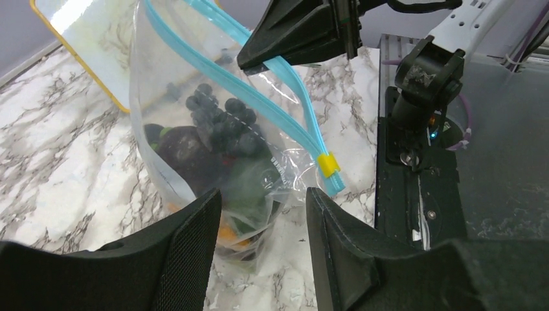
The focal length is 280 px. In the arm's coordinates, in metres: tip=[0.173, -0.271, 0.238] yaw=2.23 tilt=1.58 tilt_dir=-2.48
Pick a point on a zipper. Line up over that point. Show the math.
Zipper: pixel (307, 138)
Where the gripper would land: (265, 301)
Offset right in the picture ~ 0.029 m
Offset up in the picture ~ 0.049 m
Picture right, in the arm's axes = (cos(yaw), sin(yaw)) = (cos(2.23), sin(2.23)) = (-0.612, 0.790)
Picture up, in the arm's axes = (-sin(yaw), cos(yaw)) = (-0.790, -0.612)
Move = offset right * picture right + offset up * picture up = 0.029 * (-0.612, 0.790) + 0.049 * (-0.790, -0.612) = (-0.056, -0.007) m
Target = tip + move = (0.173, -0.271) + (-0.056, -0.007) = (0.117, -0.278) m
Length of the move = sqrt((-0.056)**2 + (-0.007)**2) = 0.056 m
Lined up already (within 0.02 m)? 0.056 >= 0.02, so no
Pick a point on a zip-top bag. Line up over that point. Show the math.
Zip-top bag: pixel (225, 126)
Where the gripper would land: (265, 301)
Offset right in the picture ~ -0.032 m
Offset up in the picture ~ 0.082 m
Picture right, in the arm's axes = (cos(yaw), sin(yaw)) = (cos(2.23), sin(2.23)) = (-0.612, 0.790)
Picture up, in the arm's axes = (-sin(yaw), cos(yaw)) = (-0.790, -0.612)
Move = offset right * picture right + offset up * picture up = -0.032 * (-0.612, 0.790) + 0.082 * (-0.790, -0.612) = (-0.045, -0.075) m
Target = tip + move = (0.173, -0.271) + (-0.045, -0.075) = (0.128, -0.346) m
Length of the move = sqrt((-0.045)**2 + (-0.075)**2) = 0.087 m
Lined up already (within 0.02 m)? 0.087 >= 0.02, so no
